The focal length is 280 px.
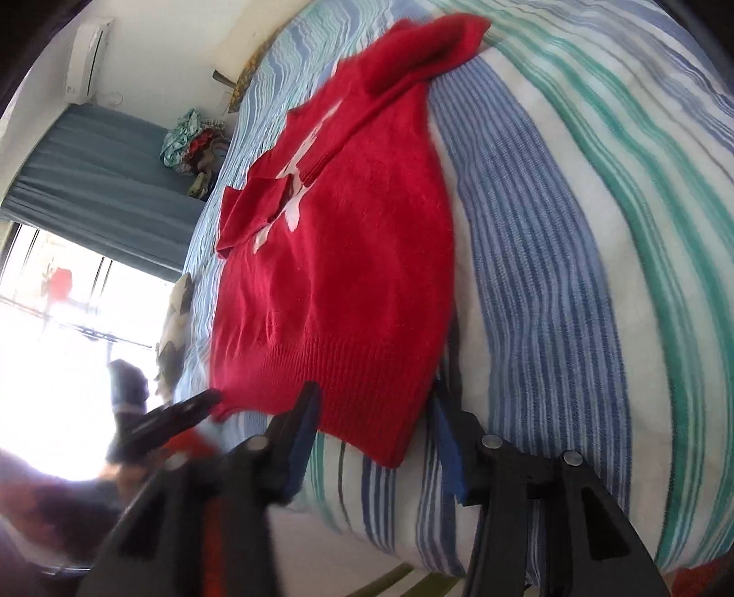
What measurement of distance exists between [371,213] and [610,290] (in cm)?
11.7

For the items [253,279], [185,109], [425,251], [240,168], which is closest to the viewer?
[425,251]

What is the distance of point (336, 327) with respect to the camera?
0.446 feet

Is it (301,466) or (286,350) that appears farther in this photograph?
(286,350)

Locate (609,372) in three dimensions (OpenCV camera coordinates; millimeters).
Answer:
(69, 16, 58)

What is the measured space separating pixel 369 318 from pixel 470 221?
61mm

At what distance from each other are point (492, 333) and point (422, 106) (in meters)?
0.15

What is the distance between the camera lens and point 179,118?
147.4 centimetres

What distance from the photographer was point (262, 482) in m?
0.06

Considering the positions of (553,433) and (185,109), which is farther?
(185,109)

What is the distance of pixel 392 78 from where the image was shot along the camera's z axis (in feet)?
0.53

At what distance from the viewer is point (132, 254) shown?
4.457 feet

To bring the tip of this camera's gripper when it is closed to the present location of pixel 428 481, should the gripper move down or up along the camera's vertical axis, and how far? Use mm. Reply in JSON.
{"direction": "down", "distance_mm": 27}

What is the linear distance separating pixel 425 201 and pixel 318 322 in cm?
8.0

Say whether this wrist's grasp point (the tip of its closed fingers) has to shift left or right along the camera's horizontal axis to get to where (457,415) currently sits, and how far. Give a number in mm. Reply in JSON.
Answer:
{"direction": "right", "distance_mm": 28}

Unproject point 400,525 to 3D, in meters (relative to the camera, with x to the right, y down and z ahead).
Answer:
(0.013, 0.087, 0.094)

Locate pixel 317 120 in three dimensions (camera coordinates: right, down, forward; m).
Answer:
(-0.066, -0.243, 0.286)

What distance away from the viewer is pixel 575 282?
0.07 m

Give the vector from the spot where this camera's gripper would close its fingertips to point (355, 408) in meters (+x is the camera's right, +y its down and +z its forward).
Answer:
(-0.008, 0.004, -0.010)

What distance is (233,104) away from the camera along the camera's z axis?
1.31 m

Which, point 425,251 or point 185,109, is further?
point 185,109

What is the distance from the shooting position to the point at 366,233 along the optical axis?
0.14 metres

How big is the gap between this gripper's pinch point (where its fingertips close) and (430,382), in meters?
0.04

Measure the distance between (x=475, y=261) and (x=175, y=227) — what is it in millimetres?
2048

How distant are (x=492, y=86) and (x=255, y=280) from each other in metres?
0.25

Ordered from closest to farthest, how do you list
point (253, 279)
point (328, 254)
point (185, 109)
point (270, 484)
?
point (270, 484)
point (328, 254)
point (253, 279)
point (185, 109)

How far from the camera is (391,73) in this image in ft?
0.51
